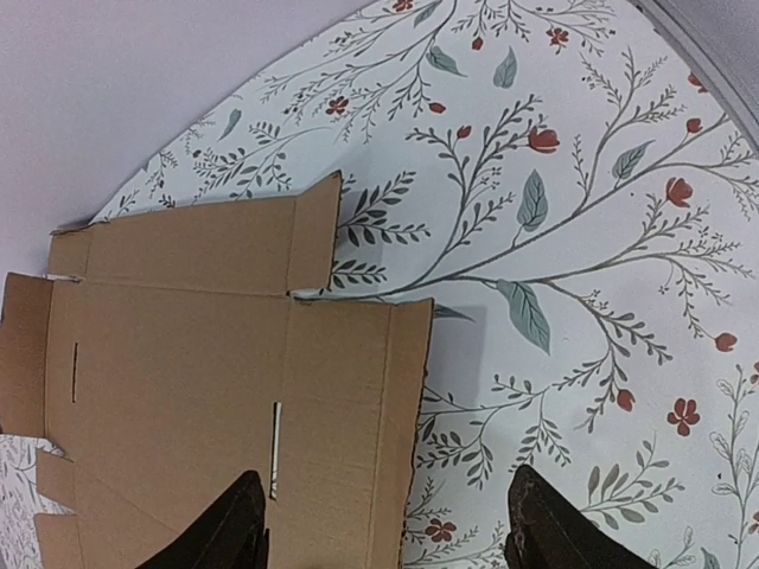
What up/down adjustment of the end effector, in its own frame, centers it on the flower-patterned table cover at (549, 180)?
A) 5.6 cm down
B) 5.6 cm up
B) 5.6 cm up
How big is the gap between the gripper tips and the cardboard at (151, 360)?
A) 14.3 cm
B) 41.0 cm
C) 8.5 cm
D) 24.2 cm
D) 24.2 cm
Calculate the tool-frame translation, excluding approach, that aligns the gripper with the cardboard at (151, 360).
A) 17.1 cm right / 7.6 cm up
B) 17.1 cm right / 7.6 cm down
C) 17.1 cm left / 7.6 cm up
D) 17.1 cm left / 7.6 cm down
D) 17.1 cm left / 7.6 cm down
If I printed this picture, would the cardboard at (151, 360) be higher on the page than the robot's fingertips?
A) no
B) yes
B) yes
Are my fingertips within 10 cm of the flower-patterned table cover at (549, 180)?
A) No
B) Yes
A) No
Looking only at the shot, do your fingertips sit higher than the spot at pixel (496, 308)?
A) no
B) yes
A) no
